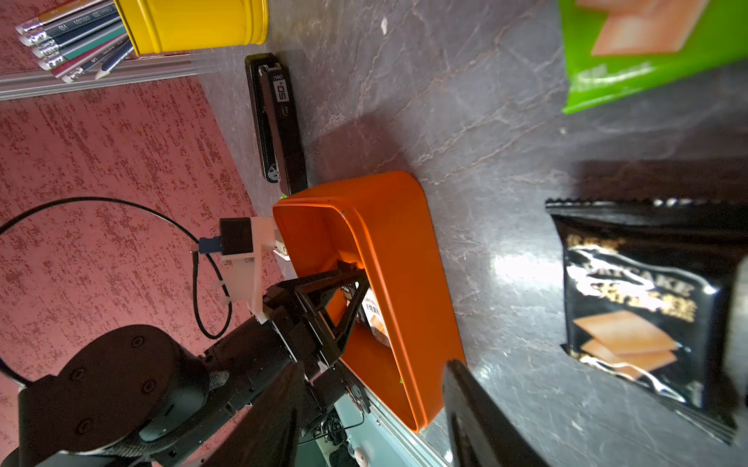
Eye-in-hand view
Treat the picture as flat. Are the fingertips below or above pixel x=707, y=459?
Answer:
above
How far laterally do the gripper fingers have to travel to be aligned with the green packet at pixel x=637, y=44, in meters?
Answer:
0.072 meters right
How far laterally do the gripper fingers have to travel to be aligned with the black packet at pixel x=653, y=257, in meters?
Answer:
0.093 meters right
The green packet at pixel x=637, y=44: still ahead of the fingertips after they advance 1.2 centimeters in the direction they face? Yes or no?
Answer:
yes
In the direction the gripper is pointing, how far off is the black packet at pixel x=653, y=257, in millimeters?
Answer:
11 millimeters
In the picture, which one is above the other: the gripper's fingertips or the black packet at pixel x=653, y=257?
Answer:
the black packet at pixel x=653, y=257
